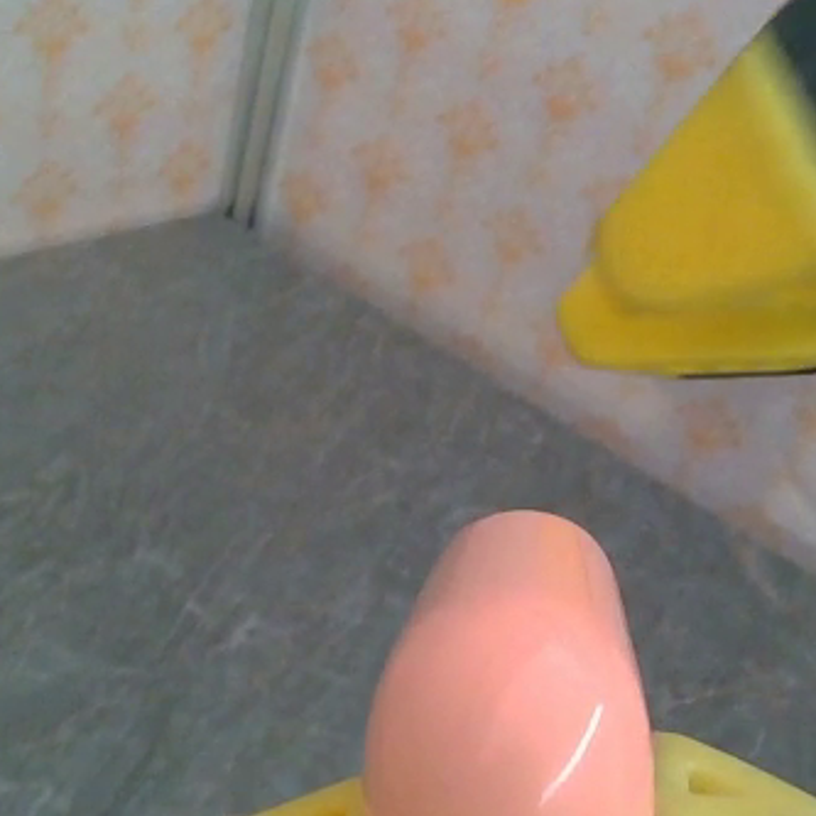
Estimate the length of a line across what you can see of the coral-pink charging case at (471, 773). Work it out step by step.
Actual size ~ 2.0 cm
Opposite edges: (366, 773), (653, 773)
Size in the image = 653 - 366 = 287 px
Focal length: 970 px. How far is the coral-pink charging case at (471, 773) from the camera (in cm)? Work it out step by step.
Distance from the camera = focal length * actual size / size in the image = 970 * 2.0 / 287 = 6.8 cm
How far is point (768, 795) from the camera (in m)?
0.077
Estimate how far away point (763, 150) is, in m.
0.131
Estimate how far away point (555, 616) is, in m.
0.071
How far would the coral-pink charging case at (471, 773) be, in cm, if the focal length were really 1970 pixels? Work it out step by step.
Distance from the camera = focal length * actual size / size in the image = 1970 * 2.0 / 287 = 13.7 cm
